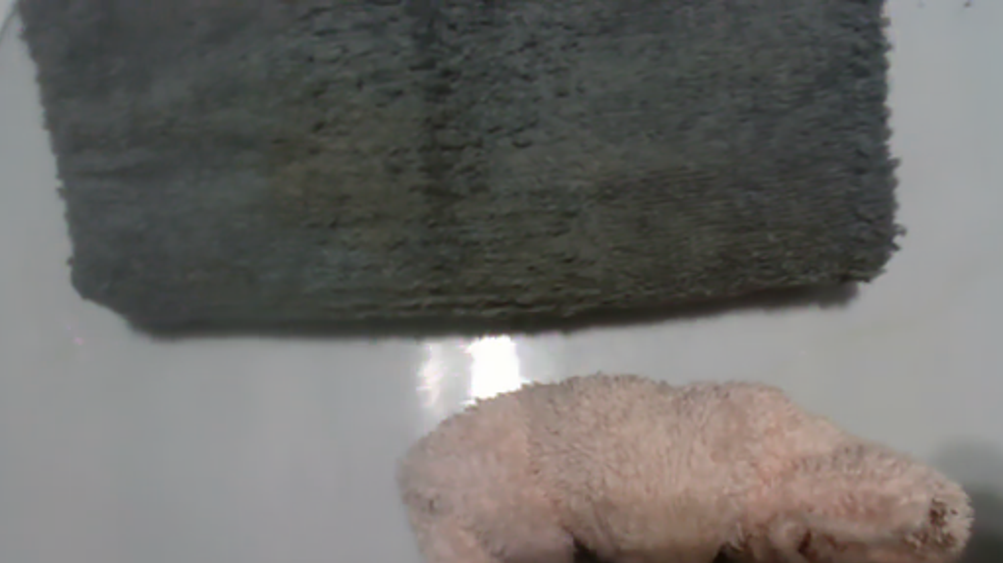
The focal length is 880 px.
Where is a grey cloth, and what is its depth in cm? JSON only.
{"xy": [346, 159], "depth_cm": 19.5}
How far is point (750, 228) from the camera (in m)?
0.20
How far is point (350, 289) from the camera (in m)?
0.20
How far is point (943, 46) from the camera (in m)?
0.24
